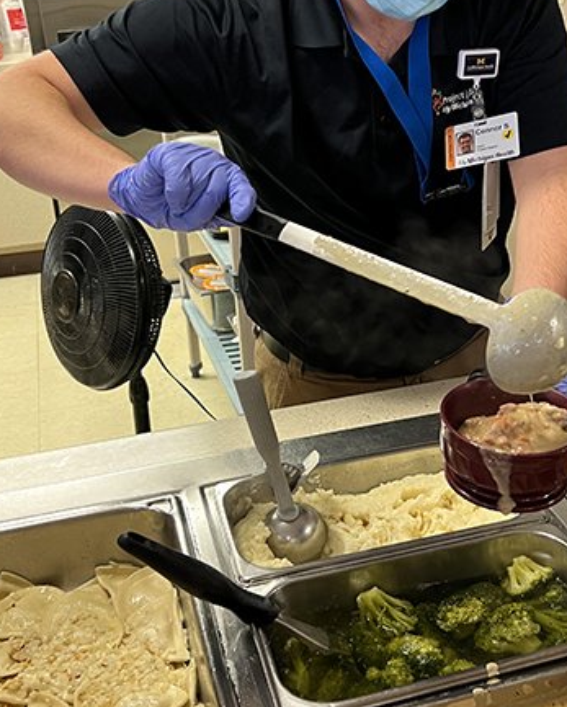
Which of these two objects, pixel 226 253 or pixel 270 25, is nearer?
pixel 270 25

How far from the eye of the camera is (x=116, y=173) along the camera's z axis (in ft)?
4.79

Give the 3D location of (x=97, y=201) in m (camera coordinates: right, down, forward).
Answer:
(-0.30, -0.25, 1.53)

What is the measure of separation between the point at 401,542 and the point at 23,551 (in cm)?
55

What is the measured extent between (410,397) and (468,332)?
250mm

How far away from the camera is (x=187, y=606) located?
1318 millimetres

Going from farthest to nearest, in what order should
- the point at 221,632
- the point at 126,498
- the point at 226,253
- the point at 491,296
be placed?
the point at 226,253 > the point at 491,296 > the point at 126,498 > the point at 221,632

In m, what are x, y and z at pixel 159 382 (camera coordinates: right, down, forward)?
(-0.52, 0.12, 4.04)

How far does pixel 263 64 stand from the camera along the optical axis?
5.24 ft

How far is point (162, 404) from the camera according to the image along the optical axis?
12.7 feet

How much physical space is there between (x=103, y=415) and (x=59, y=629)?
2.50 metres

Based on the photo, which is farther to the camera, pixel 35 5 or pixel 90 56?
pixel 35 5

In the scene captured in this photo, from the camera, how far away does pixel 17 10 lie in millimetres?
4810

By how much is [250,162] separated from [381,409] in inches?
20.0

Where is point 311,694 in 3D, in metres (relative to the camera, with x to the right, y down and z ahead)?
(0.04, 0.42, 1.19)

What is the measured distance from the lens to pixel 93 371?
5.63 feet

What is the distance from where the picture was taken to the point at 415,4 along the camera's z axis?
4.84 ft

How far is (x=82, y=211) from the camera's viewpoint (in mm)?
1692

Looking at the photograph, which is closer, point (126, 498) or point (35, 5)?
point (126, 498)

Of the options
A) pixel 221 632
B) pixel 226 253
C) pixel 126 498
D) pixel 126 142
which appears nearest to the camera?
pixel 221 632

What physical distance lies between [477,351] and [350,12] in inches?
29.8

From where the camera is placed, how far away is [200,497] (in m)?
1.44

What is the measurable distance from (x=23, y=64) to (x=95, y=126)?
0.16m
